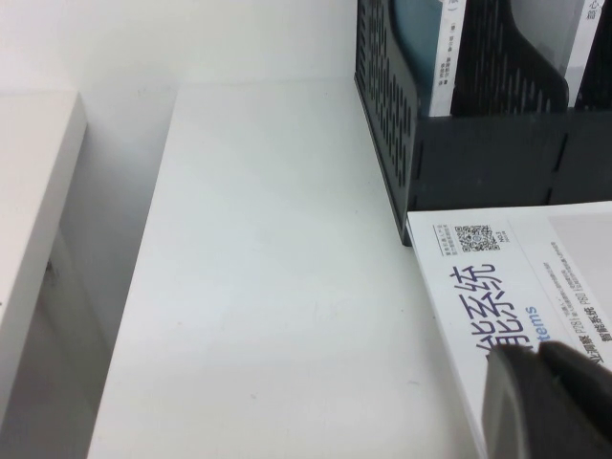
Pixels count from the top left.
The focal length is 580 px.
What's farther from the viewpoint: the table at (269,288) or the pale book at (516,306)? Answer in a sentence.
Answer: Of the two, the table at (269,288) and the pale book at (516,306), the farther is the table.
What's the as-the-crow-flies distance from the table at (269,288) to the pale book at (516,306)? Answer in a sentence.
Answer: The direct distance between the table at (269,288) and the pale book at (516,306) works out to 145 mm.
Need depth of the spot at (136,130) from the camera. Answer in a sentence.
Answer: The spot at (136,130) lies at roughly 612 mm from the camera.
Depth to the spot at (393,173), please. Answer in a sentence.
Answer: The distance from the camera to the spot at (393,173) is 415 mm.
what is distance of the spot at (158,213) to the camera
Answer in a sentence.
Answer: The spot at (158,213) sits 428 mm from the camera.
